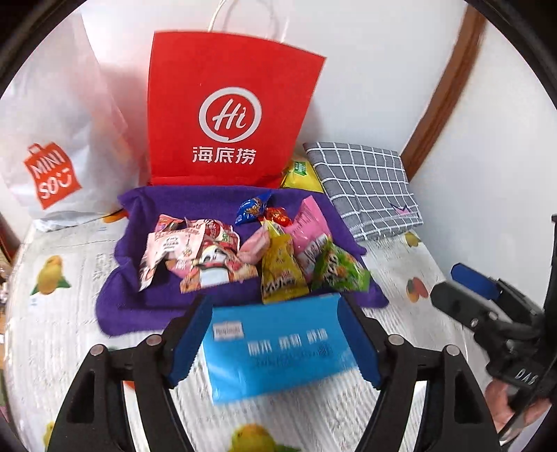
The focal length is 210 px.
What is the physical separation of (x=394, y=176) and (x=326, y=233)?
0.388m

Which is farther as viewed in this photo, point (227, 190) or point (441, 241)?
point (441, 241)

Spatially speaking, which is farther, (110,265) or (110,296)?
(110,265)

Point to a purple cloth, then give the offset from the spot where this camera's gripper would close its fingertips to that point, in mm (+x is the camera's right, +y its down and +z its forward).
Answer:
[139,295], offset (-156, 28, 76)

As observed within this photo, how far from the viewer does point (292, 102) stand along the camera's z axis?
256 mm

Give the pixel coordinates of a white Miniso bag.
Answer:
(55,139)

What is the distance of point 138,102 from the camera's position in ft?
0.834

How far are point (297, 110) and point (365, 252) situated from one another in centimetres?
24.0

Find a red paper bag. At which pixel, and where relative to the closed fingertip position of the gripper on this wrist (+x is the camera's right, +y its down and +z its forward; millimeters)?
(226, 108), offset (-63, -209, 106)

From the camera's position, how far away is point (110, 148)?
0.663 feet

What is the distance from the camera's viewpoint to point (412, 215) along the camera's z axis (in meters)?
0.481

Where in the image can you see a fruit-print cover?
(52, 278)

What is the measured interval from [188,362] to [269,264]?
189 mm

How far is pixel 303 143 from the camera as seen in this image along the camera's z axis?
42.0 cm

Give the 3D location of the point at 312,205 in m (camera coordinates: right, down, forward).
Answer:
(0.058, -0.055, 0.324)

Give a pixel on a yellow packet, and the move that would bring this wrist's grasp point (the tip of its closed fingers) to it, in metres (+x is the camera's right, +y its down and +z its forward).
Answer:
[299, 174], offset (0.049, -0.165, 0.267)

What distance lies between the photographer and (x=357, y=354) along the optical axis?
0.259 feet

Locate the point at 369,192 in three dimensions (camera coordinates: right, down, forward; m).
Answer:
(0.217, -0.111, 0.446)

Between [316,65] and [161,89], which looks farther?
[316,65]

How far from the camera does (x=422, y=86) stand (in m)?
0.372

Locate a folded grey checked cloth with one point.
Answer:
[369, 188]

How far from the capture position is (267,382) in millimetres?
150

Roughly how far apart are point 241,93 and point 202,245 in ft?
0.655
